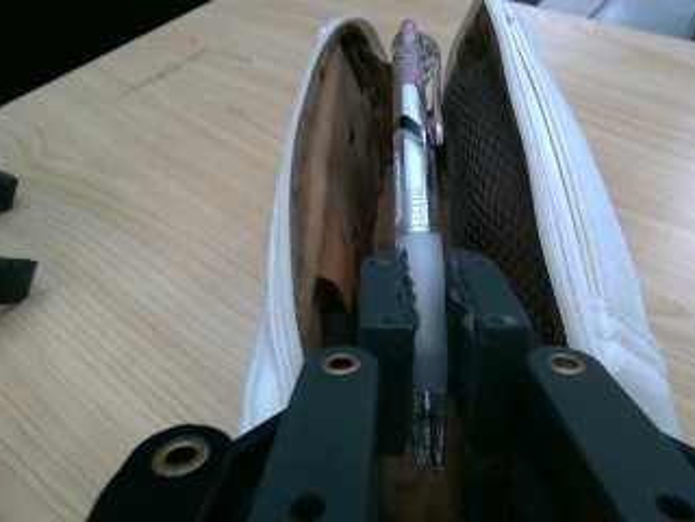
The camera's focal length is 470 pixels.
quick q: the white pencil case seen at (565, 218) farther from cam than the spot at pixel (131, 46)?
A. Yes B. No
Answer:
B.
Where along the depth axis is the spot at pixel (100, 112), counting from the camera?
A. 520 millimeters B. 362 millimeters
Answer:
B.
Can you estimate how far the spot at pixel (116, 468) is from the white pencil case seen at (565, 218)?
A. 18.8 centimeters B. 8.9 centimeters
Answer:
A.
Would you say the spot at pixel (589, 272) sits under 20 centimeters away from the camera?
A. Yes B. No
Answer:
A.
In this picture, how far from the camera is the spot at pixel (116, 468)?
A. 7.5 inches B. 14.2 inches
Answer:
A.
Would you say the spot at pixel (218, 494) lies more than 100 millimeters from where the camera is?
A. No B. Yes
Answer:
A.
